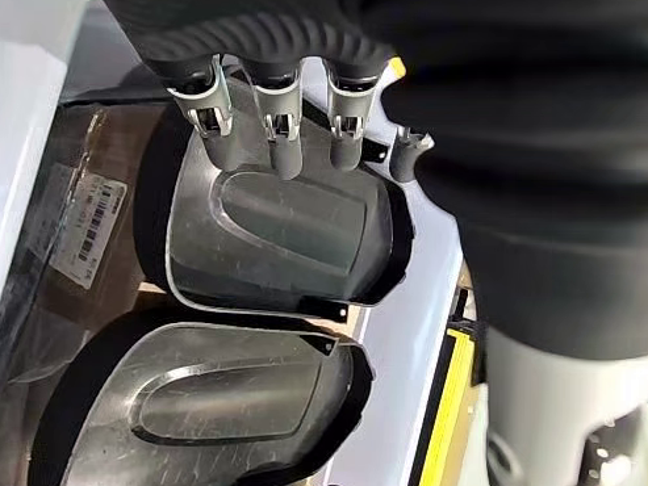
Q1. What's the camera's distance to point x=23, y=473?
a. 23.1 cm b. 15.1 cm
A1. a. 23.1 cm

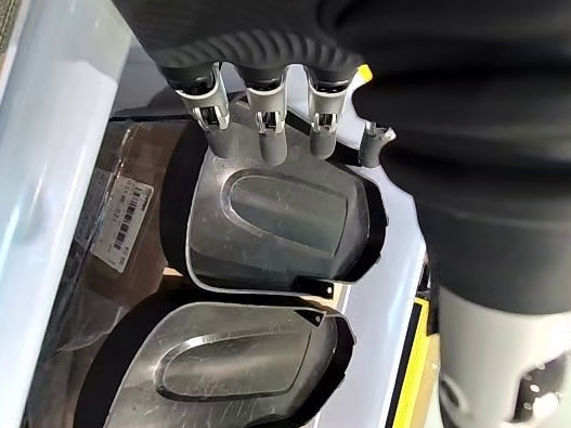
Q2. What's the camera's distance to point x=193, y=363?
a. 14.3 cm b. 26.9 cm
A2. b. 26.9 cm

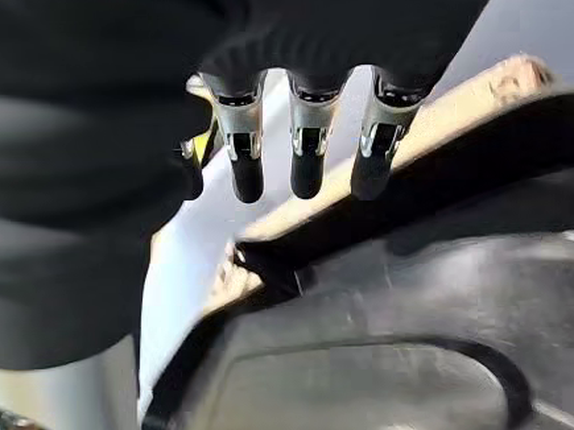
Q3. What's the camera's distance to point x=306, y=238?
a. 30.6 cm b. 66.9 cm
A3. a. 30.6 cm

